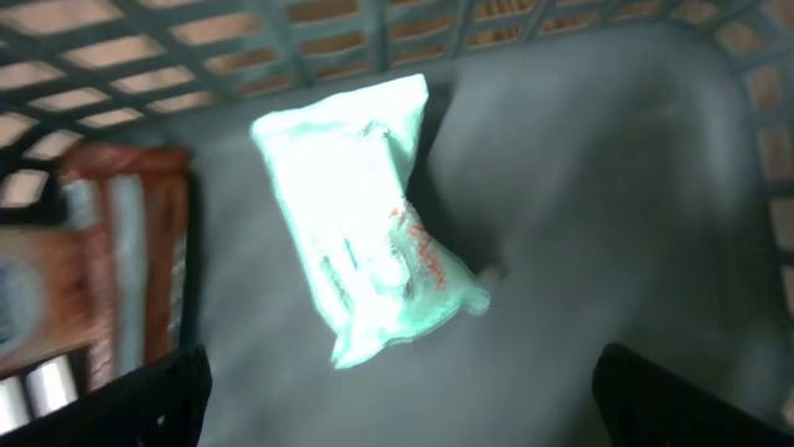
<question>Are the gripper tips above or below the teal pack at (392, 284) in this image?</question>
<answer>below</answer>
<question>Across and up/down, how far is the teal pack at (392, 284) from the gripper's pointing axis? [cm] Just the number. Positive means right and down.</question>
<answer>-0.3, 2.8</answer>
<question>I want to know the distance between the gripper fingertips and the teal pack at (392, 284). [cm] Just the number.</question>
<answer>7.9</answer>
